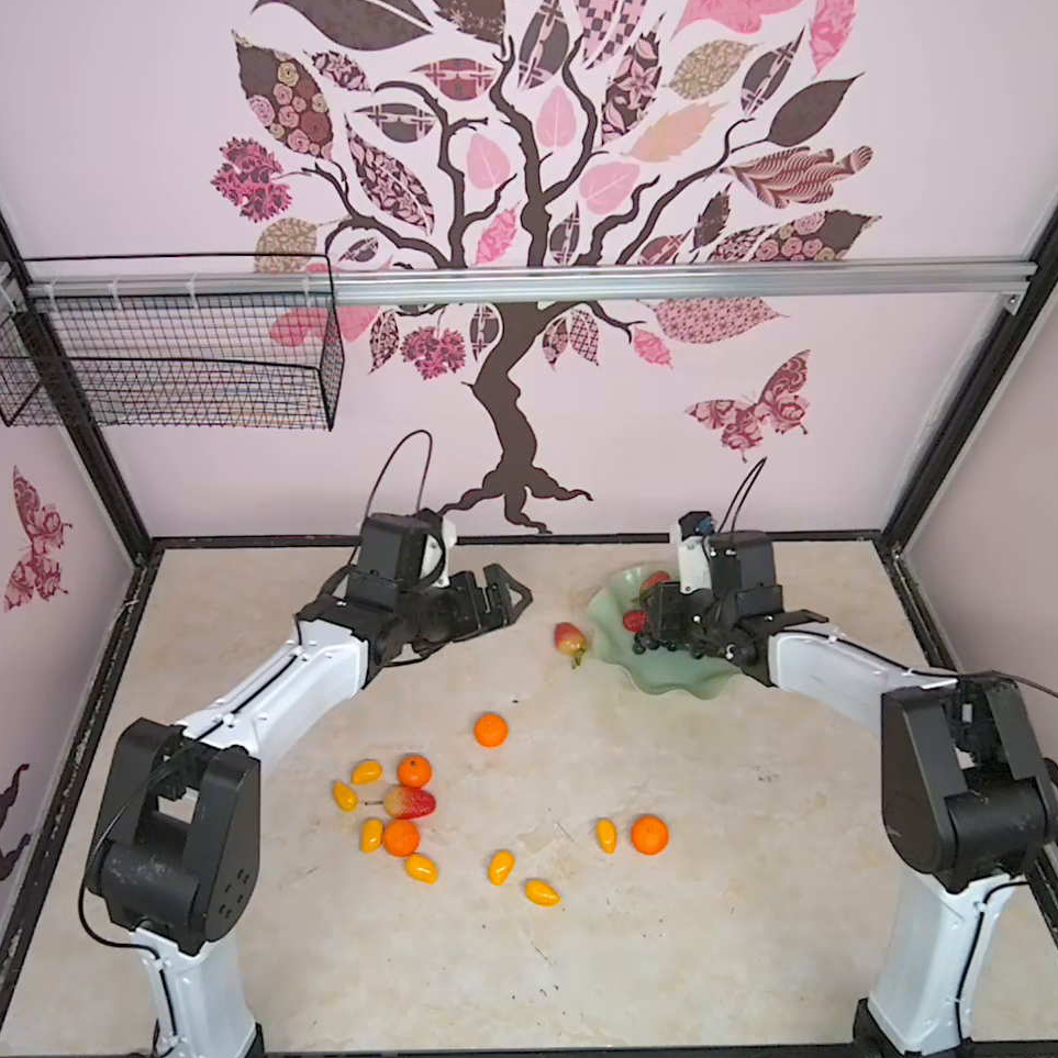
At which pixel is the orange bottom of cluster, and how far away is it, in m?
(401, 837), 0.906 m
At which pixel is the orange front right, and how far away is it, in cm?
(648, 833), 91.3 cm
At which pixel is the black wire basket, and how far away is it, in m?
(157, 343), 0.958 m
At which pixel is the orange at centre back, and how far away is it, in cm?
(491, 730), 99.4 cm
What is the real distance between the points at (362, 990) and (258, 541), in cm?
70.0
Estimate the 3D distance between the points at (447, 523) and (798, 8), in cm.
74.8
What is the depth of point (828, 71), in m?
0.79
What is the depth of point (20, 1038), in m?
0.80
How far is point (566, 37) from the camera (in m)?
0.77
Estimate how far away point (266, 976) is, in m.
0.84
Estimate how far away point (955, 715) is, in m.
0.58
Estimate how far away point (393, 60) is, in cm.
77.5
